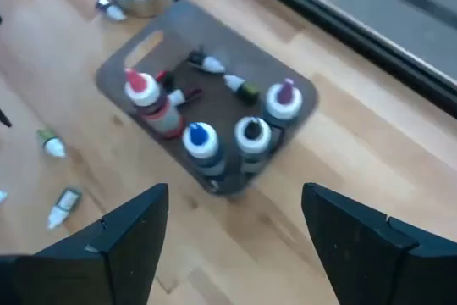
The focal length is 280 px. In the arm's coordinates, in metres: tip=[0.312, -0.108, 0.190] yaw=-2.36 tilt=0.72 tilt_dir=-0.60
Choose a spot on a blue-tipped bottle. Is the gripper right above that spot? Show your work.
Blue-tipped bottle: pixel (201, 140)
Spot straight below the gripper: (256, 230)
Error right in the picture ≈ -0.038 m
Error up in the picture ≈ 0.063 m
Picture right, in the arm's axes = (cos(yaw), sin(yaw)) = (cos(-2.36), sin(-2.36)) = (-0.710, -0.704)
Picture up, in the arm's axes = (-sin(yaw), cos(yaw)) = (0.704, -0.710)
Move = error right * picture right + error up * picture up = -0.038 * (-0.710, -0.704) + 0.063 * (0.704, -0.710) = (0.071, -0.018) m
New position = tip + move = (0.312, -0.108) + (0.071, -0.018) = (0.383, -0.126) m
Length of the move = sqrt(0.071^2 + (-0.018)^2) = 0.073 m
Lined up (within 0.02 m)? 0.073 >= 0.02, so no
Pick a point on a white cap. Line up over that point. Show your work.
White cap: pixel (252, 146)
Spot straight below the gripper: (256, 230)
Error right in the picture ≈ 0.002 m
Error up in the picture ≈ 0.059 m
Picture right, in the arm's axes = (cos(yaw), sin(yaw)) = (cos(-2.36), sin(-2.36)) = (-0.710, -0.704)
Picture up, in the arm's axes = (-sin(yaw), cos(yaw)) = (0.704, -0.710)
Move = error right * picture right + error up * picture up = 0.002 * (-0.710, -0.704) + 0.059 * (0.704, -0.710) = (0.040, -0.043) m
New position = tip + move = (0.312, -0.108) + (0.040, -0.043) = (0.352, -0.151) m
Length of the move = sqrt(0.040^2 + (-0.043)^2) = 0.059 m
Lined up before moving (within 0.02 m)? 0.059 >= 0.02, so no
